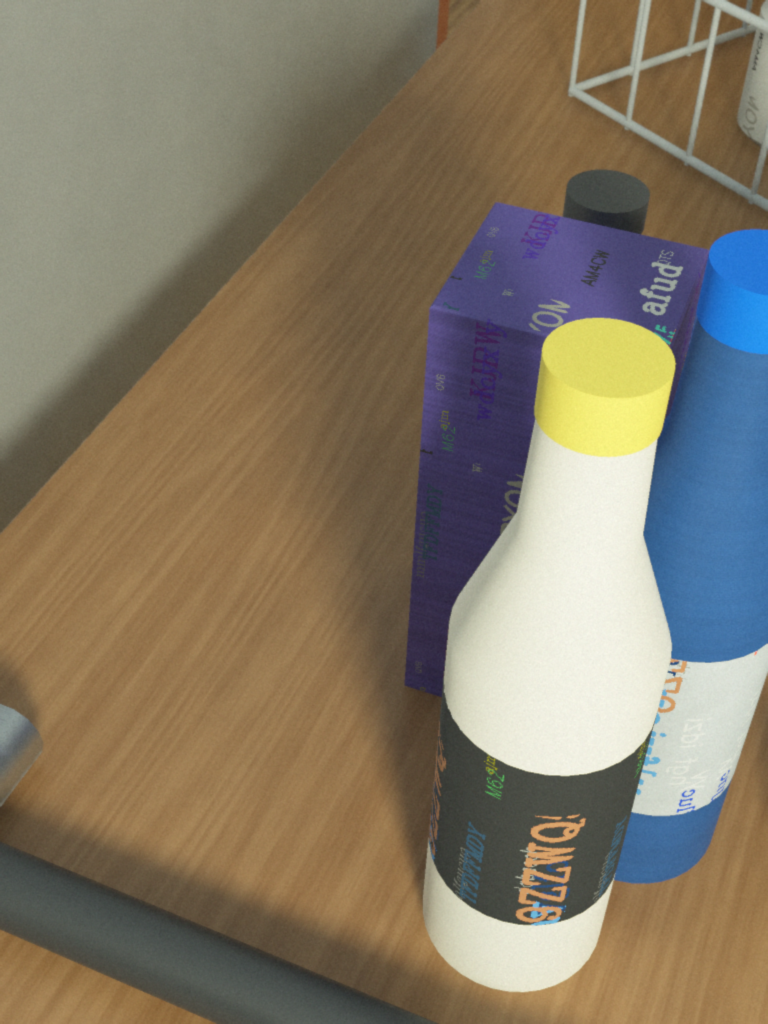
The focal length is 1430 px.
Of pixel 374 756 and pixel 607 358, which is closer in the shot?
pixel 607 358

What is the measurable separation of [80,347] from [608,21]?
17.92 inches

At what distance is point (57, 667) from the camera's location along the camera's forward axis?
1.810ft

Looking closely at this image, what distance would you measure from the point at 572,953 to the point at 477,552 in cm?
13.4

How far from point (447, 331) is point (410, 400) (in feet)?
0.81

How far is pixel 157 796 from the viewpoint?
51.0cm

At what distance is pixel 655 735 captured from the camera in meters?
0.44

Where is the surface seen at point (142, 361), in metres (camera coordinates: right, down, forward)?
(-0.146, -0.091, 0.864)

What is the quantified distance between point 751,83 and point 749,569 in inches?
21.52

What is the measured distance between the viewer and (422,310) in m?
0.73

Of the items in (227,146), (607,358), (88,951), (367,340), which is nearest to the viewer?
(607,358)

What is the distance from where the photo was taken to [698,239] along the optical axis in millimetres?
791

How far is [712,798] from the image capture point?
0.47 m

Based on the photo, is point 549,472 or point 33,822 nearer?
point 549,472

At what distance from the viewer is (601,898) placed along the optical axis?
0.44 metres

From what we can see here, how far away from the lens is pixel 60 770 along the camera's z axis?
0.52 meters

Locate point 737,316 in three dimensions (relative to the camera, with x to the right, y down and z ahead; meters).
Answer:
(0.086, -0.048, 0.351)
